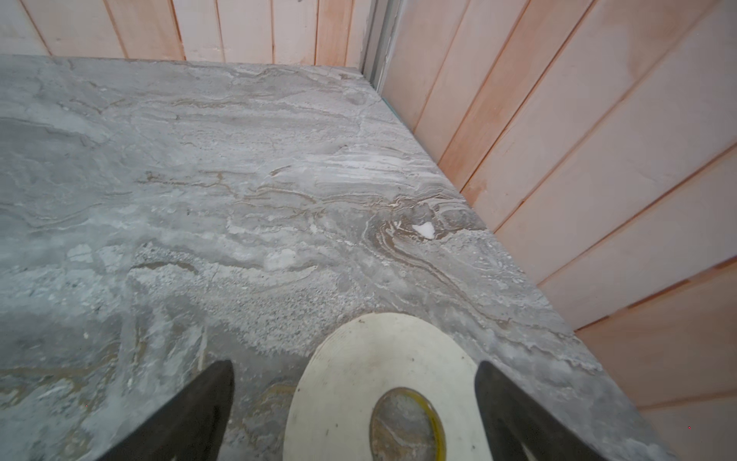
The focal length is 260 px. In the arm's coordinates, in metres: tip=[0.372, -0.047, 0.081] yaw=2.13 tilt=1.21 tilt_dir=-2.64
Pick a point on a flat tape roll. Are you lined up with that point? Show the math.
Flat tape roll: at (358, 359)
Going straight down, the gripper lands at: (337, 406)
Gap right in the image ≈ 0.010 m
Gap up in the image ≈ 0.022 m
Image right, in the arm's axes = (cos(yaw), sin(yaw)) = (cos(2.13), sin(2.13)) = (-0.531, 0.848)
Image up, in the arm's axes = (-sin(yaw), cos(yaw)) = (-0.848, -0.531)
Move = gap right · image right + gap up · image up = 0.010 · (-0.531, 0.848) + 0.022 · (-0.848, -0.531) = (-0.024, -0.003) m
Goal = tip + move = (0.372, -0.047) + (-0.024, -0.003) = (0.348, -0.050) m
Distance to move = √((-0.024)² + (-0.003)²) = 0.024 m
Lined up (within 0.02 m)? 0.024 ≥ 0.02, so no
